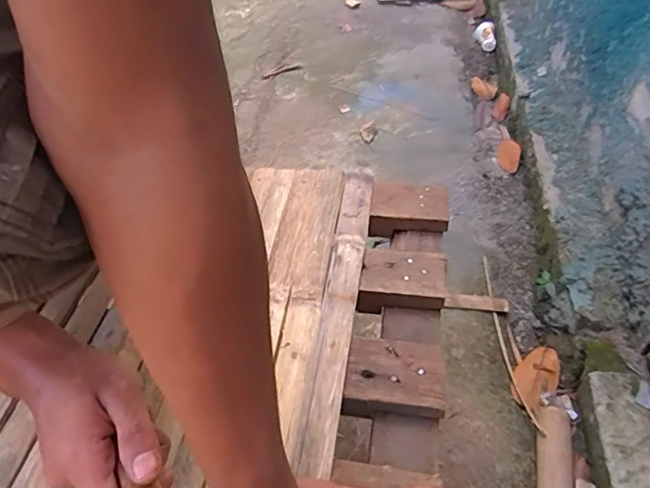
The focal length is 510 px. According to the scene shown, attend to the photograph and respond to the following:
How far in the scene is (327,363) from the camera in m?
0.423

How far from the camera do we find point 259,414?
0.263 meters

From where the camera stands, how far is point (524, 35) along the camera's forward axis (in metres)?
1.570

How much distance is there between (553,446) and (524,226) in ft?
1.687

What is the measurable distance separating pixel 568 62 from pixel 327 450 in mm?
1209

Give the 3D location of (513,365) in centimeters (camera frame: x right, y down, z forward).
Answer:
(34.1, 22.0, 92.4)

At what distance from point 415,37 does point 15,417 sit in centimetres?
176.1

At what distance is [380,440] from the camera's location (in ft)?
1.351

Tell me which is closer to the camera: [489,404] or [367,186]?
[367,186]

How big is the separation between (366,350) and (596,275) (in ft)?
2.109

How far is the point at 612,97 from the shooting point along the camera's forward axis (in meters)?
0.983

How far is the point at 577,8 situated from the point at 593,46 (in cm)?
19.1

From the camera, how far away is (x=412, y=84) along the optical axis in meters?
1.608

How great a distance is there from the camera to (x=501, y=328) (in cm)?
96.1

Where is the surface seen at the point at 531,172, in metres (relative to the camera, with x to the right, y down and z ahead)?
(0.475, -0.164, 1.171)

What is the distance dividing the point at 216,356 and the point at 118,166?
0.095 m

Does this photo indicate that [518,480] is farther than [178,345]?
Yes

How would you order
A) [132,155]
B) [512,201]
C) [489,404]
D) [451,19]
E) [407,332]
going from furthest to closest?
[451,19], [512,201], [489,404], [407,332], [132,155]

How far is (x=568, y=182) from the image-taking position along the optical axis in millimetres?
1114

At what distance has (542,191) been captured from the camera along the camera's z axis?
3.647 ft

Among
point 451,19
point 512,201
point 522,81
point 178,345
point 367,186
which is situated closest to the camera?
point 178,345

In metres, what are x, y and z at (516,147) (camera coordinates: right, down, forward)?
(0.490, -0.246, 1.303)
